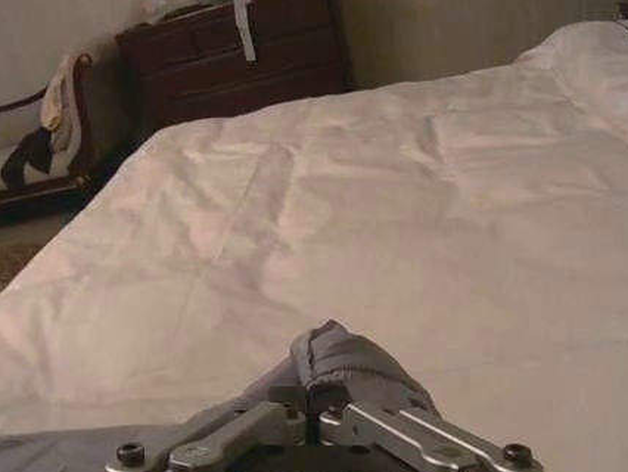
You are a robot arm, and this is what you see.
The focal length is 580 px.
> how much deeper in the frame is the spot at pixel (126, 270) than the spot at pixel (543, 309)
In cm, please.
28.9 centimeters.
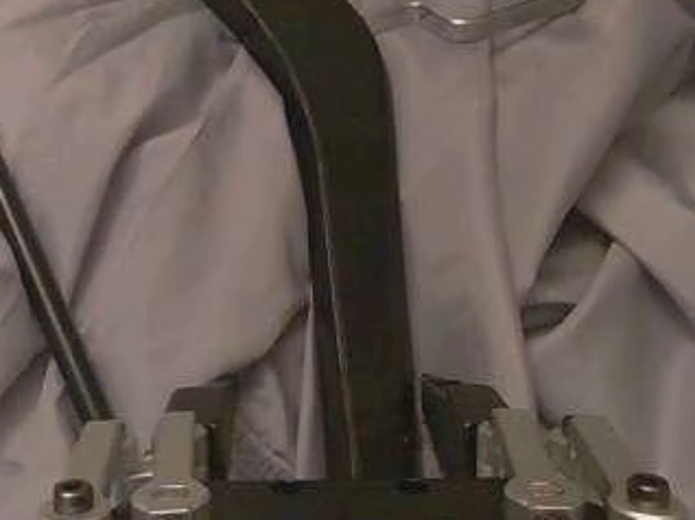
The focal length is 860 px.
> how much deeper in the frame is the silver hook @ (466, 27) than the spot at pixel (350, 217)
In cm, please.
4.5 centimeters.
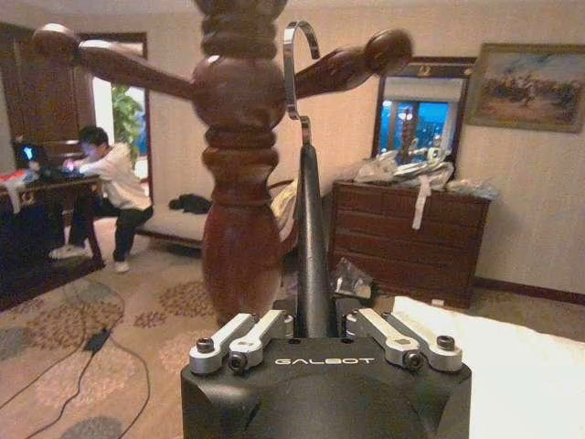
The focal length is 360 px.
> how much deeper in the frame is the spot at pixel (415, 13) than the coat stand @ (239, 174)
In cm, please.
259.0 centimeters.
